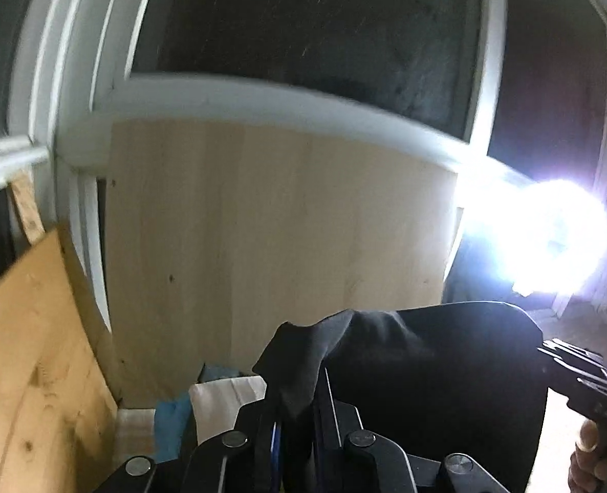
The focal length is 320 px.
does the camera sit more than 630 mm from the spot at pixel (x=177, y=105)
(yes/no) -> no
If I'm looking through this camera, how far away is the spot at pixel (x=91, y=385) (millimetres)? -> 323 mm
From where this photo was taken, how far away is the spot at pixel (x=59, y=371) (millimetres)? -> 256 mm
Next: the spot at pixel (x=425, y=286) or the spot at pixel (x=203, y=386), which is closer to the camera? -> the spot at pixel (x=203, y=386)
